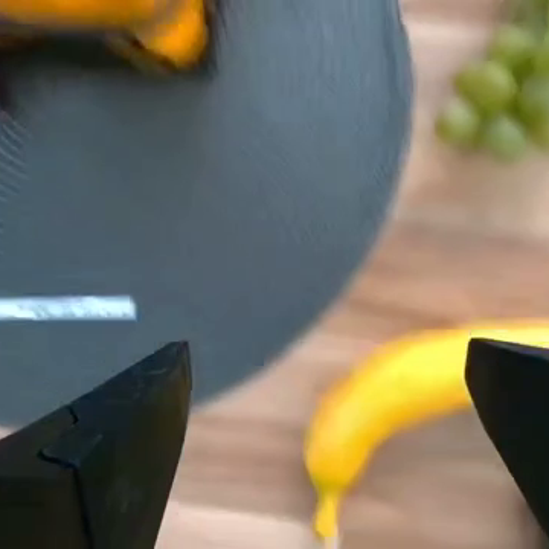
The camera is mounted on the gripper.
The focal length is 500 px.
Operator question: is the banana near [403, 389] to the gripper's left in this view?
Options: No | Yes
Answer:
No
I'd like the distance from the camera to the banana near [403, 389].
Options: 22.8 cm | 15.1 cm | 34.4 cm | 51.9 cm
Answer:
22.8 cm
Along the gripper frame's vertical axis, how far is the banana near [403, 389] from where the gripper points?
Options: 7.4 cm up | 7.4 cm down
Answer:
7.4 cm down
